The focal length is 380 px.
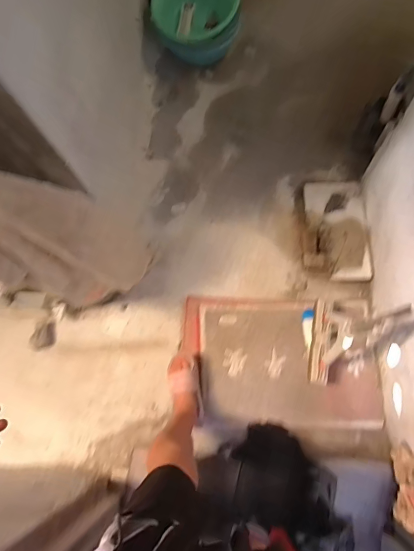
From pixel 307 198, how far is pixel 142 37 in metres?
0.97

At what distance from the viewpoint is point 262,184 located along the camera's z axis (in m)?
1.47

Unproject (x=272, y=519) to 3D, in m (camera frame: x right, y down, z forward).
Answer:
(0.188, 0.692, 1.083)

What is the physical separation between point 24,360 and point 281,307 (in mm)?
888

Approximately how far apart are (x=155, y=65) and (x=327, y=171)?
882 millimetres

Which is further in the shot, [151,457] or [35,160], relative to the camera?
[35,160]

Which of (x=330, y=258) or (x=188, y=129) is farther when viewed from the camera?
(x=188, y=129)

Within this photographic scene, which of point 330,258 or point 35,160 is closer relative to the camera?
point 35,160

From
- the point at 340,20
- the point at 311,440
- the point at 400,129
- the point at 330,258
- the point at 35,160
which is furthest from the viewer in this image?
the point at 340,20

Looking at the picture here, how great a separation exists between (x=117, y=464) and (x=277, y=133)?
1.35 metres

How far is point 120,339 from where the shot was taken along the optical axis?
4.304 ft

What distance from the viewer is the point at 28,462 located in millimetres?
1189

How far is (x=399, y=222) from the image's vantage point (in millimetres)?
1058

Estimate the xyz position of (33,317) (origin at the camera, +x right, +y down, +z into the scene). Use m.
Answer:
(-0.587, 0.142, 1.301)

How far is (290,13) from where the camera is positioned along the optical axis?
5.791 ft

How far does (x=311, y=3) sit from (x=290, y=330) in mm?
1594

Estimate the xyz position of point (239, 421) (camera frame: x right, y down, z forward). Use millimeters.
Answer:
(104, 461, 1205)

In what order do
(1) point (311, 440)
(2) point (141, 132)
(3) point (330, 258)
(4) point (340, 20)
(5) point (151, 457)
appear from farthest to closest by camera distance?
1. (4) point (340, 20)
2. (2) point (141, 132)
3. (3) point (330, 258)
4. (1) point (311, 440)
5. (5) point (151, 457)

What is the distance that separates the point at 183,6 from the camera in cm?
154.9

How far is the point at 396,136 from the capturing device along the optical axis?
3.525ft

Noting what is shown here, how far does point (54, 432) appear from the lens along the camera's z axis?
1226 mm

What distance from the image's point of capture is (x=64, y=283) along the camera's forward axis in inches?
40.20

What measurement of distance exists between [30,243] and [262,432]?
0.86m
